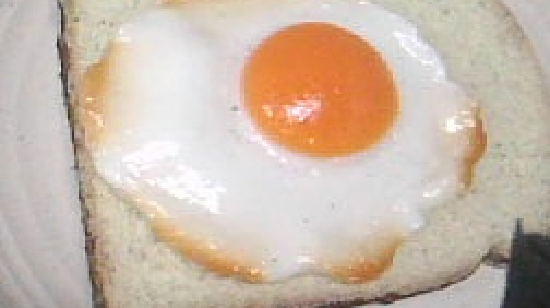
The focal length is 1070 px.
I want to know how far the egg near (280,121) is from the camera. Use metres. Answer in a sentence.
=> From the lens, the egg near (280,121) is about 0.278 metres away.
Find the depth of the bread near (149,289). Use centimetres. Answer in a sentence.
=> From where the picture was taken, the bread near (149,289) is about 26.0 centimetres away.
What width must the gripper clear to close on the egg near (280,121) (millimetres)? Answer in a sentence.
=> The true width of the egg near (280,121) is 89 millimetres.
